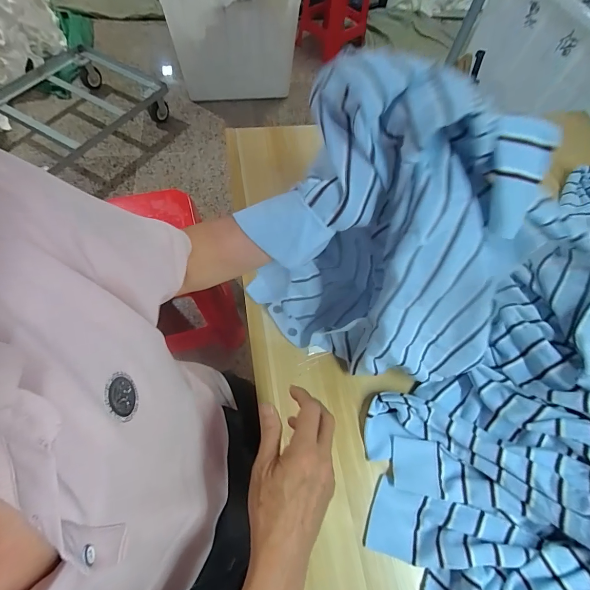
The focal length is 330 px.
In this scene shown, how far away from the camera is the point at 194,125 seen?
1.80 meters

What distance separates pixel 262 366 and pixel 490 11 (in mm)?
1378

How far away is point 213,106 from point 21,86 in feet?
3.01

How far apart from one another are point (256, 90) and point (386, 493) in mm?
1941

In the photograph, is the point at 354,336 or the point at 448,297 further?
the point at 354,336

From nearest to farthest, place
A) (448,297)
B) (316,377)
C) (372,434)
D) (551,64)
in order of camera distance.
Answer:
(448,297) < (372,434) < (316,377) < (551,64)

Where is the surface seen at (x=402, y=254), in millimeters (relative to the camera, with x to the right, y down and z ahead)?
(130, -48, 393)

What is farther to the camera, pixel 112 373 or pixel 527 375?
pixel 527 375

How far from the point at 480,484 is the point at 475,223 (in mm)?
348

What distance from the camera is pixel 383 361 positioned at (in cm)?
48.1

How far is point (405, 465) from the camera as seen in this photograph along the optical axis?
47.8 centimetres

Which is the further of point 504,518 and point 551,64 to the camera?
point 551,64

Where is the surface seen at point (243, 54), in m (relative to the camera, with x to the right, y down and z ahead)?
(-0.247, -1.163, 1.582)

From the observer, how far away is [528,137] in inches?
13.41

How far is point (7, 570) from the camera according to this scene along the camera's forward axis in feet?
0.53

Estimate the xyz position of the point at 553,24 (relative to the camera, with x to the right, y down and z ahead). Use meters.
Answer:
(0.770, -0.805, 0.976)

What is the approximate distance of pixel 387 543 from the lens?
444 millimetres

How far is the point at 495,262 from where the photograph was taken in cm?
38.4

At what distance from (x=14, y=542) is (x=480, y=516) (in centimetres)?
50.2

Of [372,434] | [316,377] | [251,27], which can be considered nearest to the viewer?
[372,434]

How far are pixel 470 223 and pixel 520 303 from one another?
20.3 centimetres

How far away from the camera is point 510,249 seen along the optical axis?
377mm

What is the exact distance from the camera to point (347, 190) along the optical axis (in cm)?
37.2
